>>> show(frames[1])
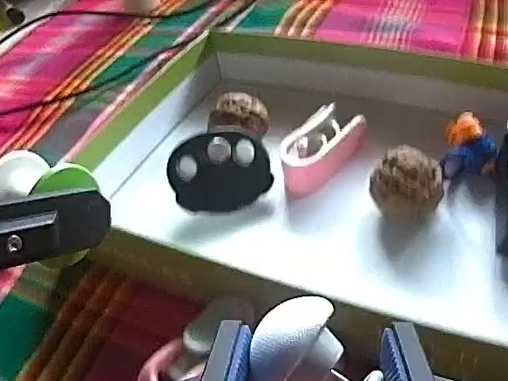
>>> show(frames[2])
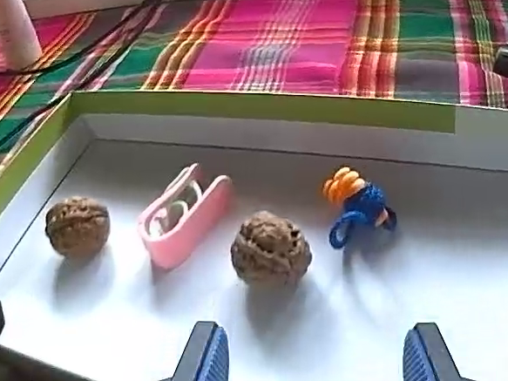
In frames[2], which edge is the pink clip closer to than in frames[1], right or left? Left.
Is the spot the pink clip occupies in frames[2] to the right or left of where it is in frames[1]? Left.
